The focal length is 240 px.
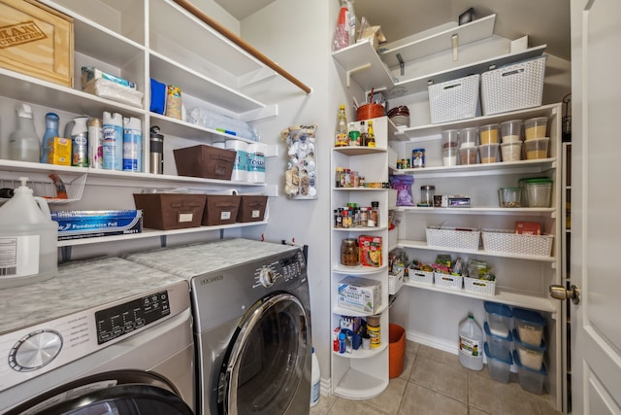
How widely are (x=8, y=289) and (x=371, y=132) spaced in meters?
1.81

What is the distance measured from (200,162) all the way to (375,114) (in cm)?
124

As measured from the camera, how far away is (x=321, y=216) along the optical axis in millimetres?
1648

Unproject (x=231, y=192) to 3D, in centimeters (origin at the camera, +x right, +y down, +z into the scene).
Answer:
(-55, -10, 165)

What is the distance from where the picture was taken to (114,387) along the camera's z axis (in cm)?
54

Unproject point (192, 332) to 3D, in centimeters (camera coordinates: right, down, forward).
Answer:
(-39, 41, 78)

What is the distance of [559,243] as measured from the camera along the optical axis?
4.93 ft

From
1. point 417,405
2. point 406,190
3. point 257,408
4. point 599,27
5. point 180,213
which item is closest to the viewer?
point 599,27

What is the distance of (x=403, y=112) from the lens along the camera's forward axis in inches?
80.5

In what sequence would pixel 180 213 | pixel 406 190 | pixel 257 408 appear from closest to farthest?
pixel 257 408, pixel 180 213, pixel 406 190

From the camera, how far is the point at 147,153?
1.16 meters

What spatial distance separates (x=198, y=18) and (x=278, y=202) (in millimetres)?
1175

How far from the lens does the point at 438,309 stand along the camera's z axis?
217 cm

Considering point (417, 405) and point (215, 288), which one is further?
point (417, 405)

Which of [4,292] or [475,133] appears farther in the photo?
[475,133]

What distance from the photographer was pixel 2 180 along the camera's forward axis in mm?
996

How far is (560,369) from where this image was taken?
151cm

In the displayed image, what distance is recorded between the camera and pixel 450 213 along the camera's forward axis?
6.80 ft

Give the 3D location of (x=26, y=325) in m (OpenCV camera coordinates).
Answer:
(-0.60, 0.25, 0.50)

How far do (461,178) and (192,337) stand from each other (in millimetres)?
2194

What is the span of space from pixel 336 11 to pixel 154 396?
2.32 metres

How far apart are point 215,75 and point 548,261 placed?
2.83 metres

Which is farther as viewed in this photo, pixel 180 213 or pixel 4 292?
pixel 180 213
